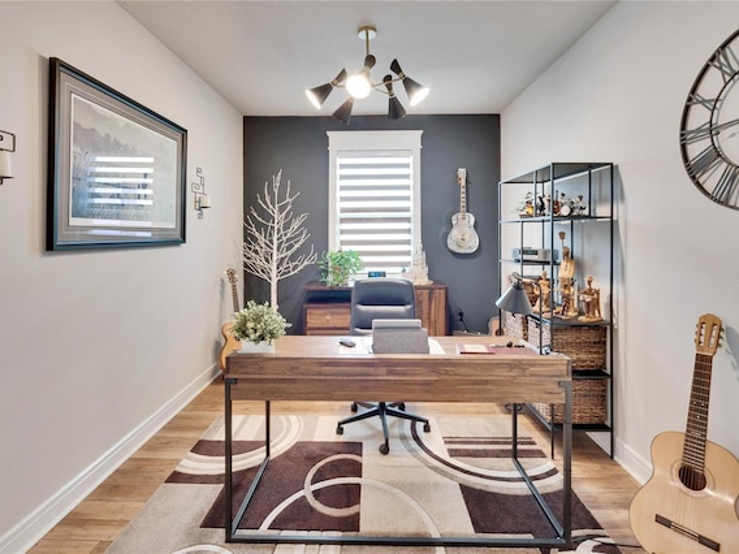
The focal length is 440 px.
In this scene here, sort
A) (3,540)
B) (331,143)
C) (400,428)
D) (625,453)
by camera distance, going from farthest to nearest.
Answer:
(331,143) → (400,428) → (625,453) → (3,540)

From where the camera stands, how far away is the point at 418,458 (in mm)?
2660

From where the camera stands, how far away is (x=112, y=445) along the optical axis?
8.36ft

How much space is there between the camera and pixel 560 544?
188 centimetres

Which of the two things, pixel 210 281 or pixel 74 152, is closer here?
pixel 74 152

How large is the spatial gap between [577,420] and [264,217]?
3.68 metres

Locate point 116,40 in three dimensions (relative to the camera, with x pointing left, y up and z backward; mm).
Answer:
(1488, 1388, -2555)

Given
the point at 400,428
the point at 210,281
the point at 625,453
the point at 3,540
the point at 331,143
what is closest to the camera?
the point at 3,540

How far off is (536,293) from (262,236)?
2985 mm

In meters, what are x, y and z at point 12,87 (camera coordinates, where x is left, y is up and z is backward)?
(1.51, 0.80, -1.84)

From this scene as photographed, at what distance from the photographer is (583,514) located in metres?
2.12

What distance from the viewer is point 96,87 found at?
233cm

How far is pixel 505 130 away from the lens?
468cm

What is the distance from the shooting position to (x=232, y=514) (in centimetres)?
200

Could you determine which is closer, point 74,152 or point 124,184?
point 74,152

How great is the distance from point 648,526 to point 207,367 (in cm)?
345

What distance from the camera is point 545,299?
10.3 ft

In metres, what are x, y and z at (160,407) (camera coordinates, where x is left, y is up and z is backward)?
(1.50, -0.94, -3.13)

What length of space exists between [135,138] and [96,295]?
1.02 m

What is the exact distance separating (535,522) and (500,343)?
0.85 meters

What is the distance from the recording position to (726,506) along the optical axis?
1.62m

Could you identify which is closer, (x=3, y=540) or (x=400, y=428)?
(x=3, y=540)

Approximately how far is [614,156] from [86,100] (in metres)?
2.99
